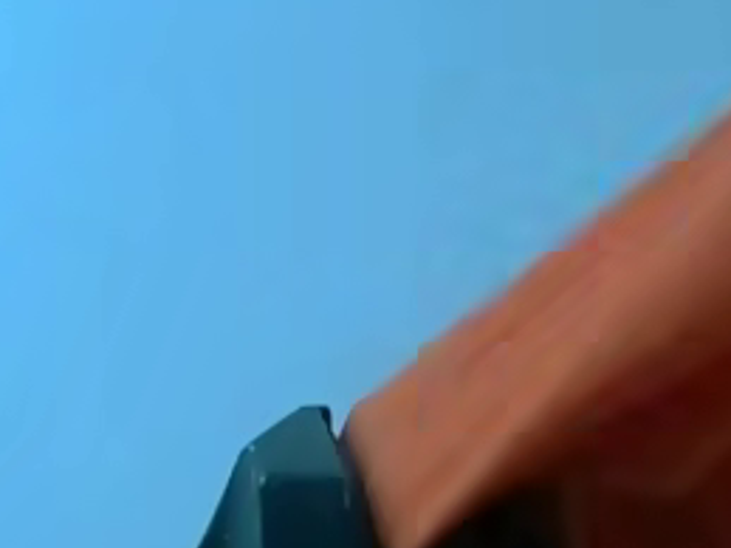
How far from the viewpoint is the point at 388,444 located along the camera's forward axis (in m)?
0.08

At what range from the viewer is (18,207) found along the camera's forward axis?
0.48 metres

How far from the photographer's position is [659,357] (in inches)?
2.89

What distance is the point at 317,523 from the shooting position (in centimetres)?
7.3

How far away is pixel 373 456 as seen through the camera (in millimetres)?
79

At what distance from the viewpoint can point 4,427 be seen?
0.48 m

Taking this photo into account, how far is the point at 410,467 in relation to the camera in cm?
7.6

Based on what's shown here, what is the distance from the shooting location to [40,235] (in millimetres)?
487

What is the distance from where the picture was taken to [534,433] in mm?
74
